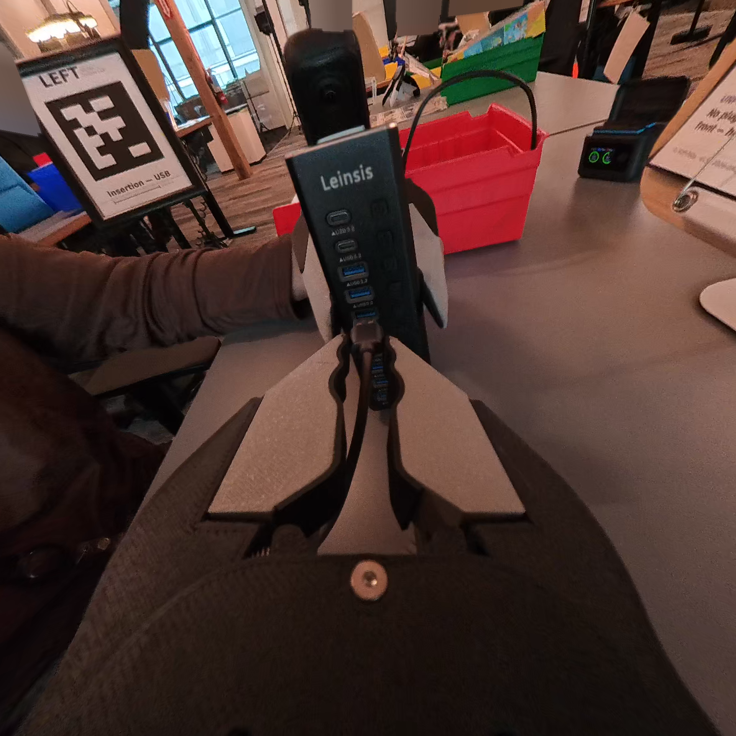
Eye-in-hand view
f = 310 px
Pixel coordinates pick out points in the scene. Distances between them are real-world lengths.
### What is the Euclidean distance between pixel (148,351) and pixel (78,122)?
I'd say 54 cm.

### How much depth separates pixel (44,348) from pixel (78,122)?
28 cm, approximately.

### When you look at this picture and think about how far things are from the camera, which would you say is nearer, pixel (487,592) or pixel (631,42)?
Looks like pixel (487,592).

### Say whether pixel (148,351) is located less than 80 cm from the camera that shot this.
yes

### Compare pixel (375,130) with pixel (493,499): which one is closer to the camera?
Pixel (493,499), it seems.

### Pixel (44,348) to pixel (487,592), how far?
50 cm

